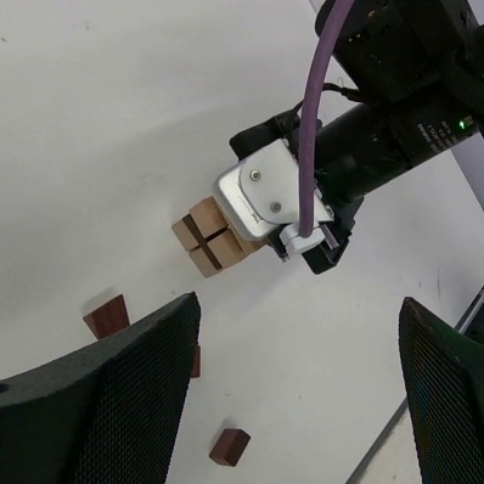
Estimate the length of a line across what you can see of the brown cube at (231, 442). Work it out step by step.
Real span ≈ 3.3 cm
Endpoints: (220, 464), (239, 429)
Span in the image = sqrt((239 - 220)^2 + (464 - 429)^2) = 40 px
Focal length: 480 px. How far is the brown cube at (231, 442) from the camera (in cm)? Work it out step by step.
Distance = focal length * real span / span in the image = 480 * 3.3 / 40 = 39.6 cm
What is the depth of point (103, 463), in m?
0.086
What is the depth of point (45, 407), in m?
0.068
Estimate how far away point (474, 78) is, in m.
0.250
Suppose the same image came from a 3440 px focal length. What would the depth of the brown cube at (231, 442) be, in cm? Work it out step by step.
Distance = focal length * real span / span in the image = 3440 * 3.3 / 40 = 283.8 cm
